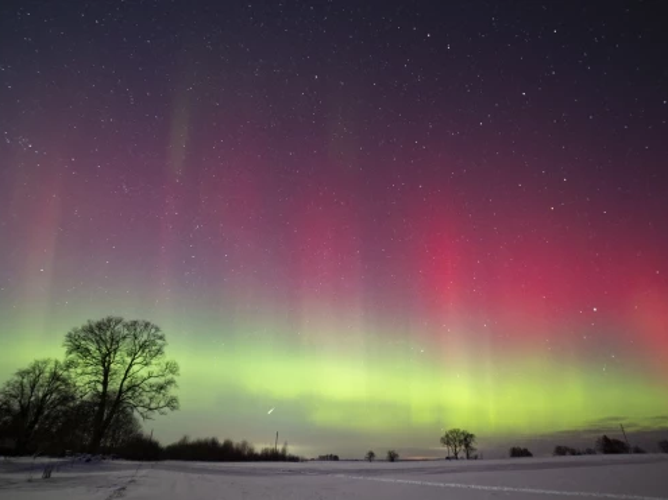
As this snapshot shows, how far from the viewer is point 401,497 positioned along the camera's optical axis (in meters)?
17.7

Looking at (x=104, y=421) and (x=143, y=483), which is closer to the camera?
(x=143, y=483)

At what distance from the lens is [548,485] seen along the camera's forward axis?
19431 millimetres

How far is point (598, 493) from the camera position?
55.3 feet

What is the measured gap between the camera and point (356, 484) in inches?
904

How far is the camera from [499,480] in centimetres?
2251

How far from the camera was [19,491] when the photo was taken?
17.7 metres

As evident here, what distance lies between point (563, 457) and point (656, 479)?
39909 millimetres

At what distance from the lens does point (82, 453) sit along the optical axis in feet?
121

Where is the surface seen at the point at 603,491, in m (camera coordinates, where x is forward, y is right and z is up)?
(17.42, 11.67, -10.51)

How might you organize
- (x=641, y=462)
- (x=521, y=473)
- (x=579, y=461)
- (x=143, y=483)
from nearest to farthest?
1. (x=143, y=483)
2. (x=521, y=473)
3. (x=641, y=462)
4. (x=579, y=461)

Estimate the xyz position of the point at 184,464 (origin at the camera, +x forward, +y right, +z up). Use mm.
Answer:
(46057, -18240, -25875)

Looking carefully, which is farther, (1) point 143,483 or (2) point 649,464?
(2) point 649,464

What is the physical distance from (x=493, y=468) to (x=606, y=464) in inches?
326

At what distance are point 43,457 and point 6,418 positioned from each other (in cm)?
1574

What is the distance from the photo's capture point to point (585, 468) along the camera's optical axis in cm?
2773

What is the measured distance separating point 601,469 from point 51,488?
32.4 metres

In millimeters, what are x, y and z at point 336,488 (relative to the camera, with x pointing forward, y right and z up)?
(20852, 60, -12816)

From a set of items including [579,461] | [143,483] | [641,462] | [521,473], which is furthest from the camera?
[579,461]

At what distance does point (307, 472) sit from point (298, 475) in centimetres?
390

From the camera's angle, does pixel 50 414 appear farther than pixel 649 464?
Yes

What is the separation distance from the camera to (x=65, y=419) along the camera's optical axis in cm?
3857

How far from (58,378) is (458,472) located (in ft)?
151
